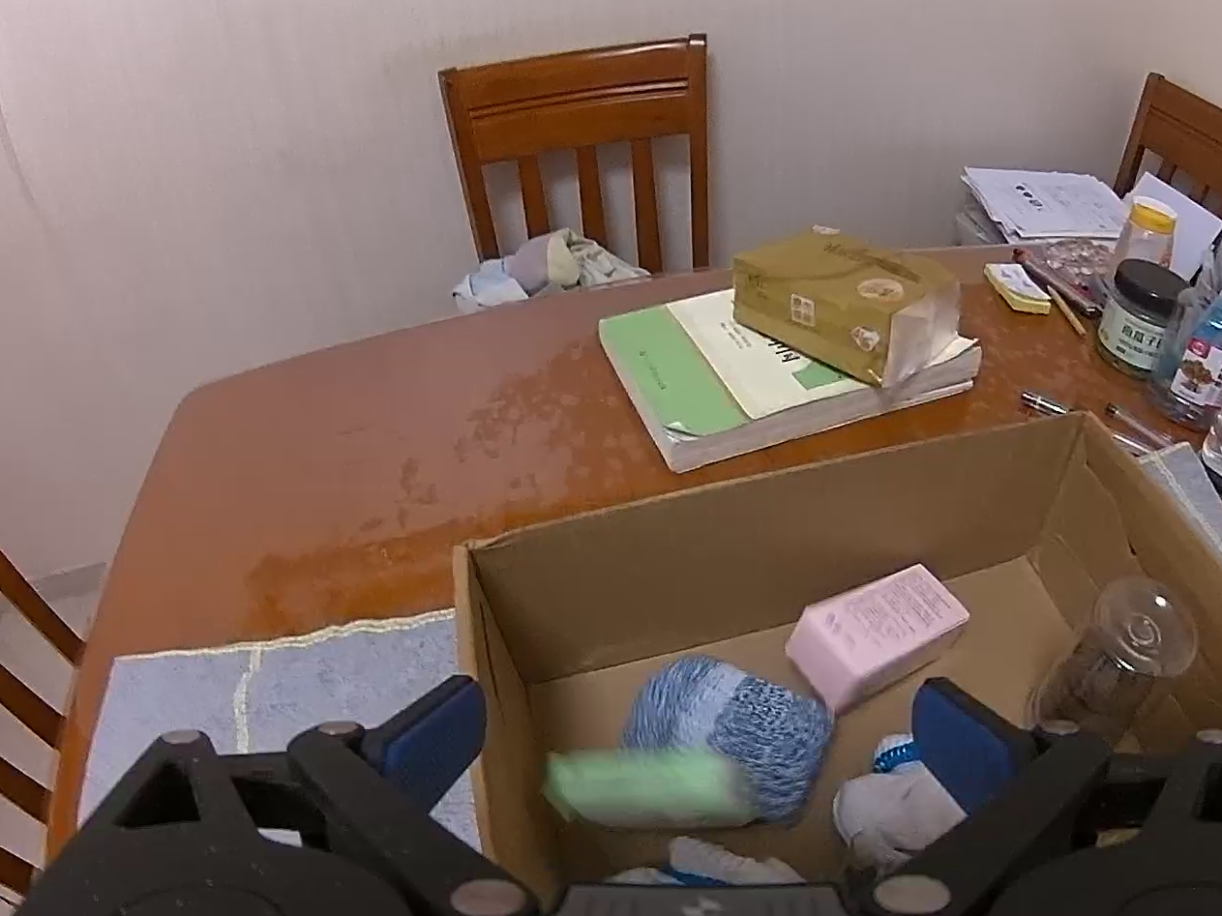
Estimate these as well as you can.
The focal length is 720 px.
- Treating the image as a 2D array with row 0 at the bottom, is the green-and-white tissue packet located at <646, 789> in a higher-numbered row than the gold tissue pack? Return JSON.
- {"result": "no"}
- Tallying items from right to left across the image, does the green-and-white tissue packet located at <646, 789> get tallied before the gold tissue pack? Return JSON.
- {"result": "no"}
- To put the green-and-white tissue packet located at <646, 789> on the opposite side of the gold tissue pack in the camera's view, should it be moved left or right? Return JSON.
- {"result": "right"}
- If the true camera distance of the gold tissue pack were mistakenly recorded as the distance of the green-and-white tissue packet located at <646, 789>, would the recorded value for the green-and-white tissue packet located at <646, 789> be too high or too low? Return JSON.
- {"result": "too high"}
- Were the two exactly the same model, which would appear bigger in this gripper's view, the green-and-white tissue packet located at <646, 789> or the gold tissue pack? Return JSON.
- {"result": "the green-and-white tissue packet"}
